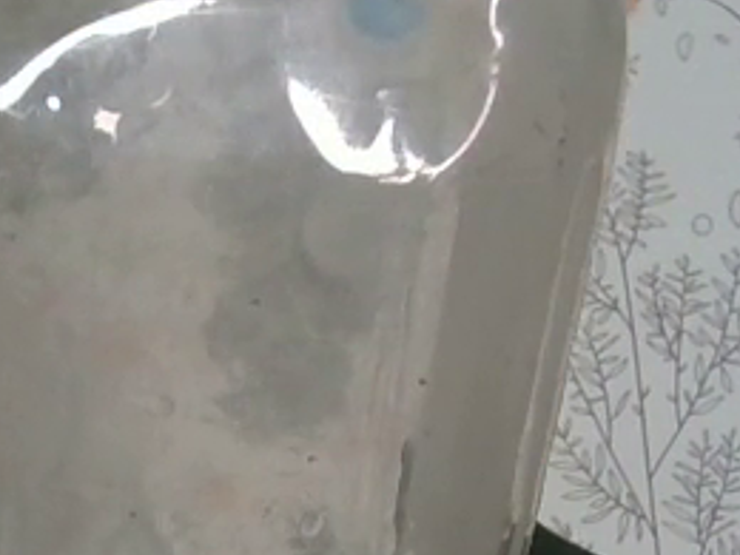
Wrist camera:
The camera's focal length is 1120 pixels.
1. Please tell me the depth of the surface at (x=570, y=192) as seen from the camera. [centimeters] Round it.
I'd say 37 cm.
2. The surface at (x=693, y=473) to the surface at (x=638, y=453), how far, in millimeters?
About 16 mm, straight-line.
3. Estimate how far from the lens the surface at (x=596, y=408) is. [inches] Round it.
The depth is 14 in.
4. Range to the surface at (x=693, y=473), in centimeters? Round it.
Maybe 35 cm.
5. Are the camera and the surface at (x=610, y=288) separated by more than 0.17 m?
Yes
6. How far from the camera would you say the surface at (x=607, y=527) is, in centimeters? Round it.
Approximately 35 cm.
